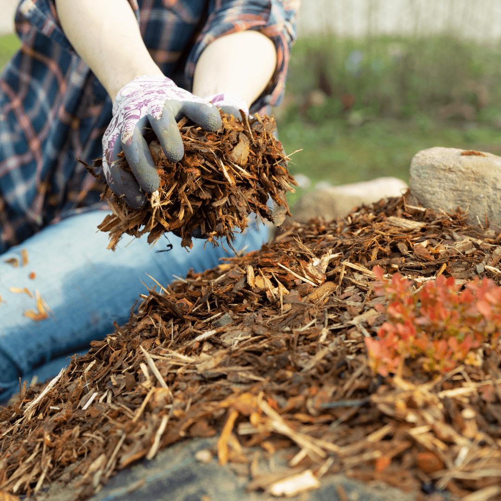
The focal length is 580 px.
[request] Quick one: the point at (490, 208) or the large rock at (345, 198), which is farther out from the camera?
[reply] large rock at (345, 198)
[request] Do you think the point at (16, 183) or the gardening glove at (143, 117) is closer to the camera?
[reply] gardening glove at (143, 117)
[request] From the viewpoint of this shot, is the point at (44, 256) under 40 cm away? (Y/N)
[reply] N
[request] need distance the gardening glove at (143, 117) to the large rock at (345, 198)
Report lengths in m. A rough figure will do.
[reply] 0.51
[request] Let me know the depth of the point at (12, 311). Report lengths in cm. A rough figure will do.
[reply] 75
